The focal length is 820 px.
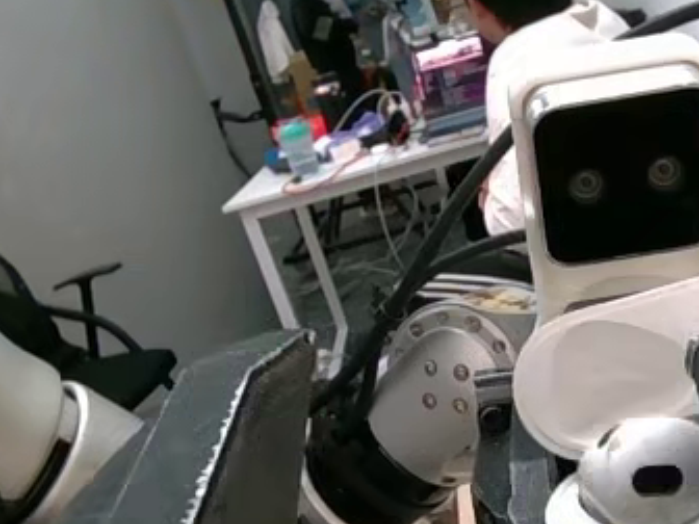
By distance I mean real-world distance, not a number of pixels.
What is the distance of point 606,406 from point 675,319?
0.016 metres

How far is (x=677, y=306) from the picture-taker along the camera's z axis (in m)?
0.114

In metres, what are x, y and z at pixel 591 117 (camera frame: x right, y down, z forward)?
(0.050, -0.030, 0.168)

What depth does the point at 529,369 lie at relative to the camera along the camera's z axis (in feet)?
0.415

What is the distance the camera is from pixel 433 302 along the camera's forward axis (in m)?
0.272

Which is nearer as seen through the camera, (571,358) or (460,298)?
(571,358)

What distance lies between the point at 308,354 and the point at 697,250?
0.117 m

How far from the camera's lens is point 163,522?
2.44 inches

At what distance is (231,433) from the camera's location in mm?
69

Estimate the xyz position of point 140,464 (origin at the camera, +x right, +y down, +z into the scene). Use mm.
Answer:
(-17, 17, 68)

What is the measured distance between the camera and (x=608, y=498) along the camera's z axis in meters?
0.104

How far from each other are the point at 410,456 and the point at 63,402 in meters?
0.125

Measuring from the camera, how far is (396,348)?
28.1cm

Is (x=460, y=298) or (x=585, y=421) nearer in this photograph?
(x=585, y=421)

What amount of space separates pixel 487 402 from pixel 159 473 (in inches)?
5.15

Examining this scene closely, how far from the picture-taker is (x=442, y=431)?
0.275 metres

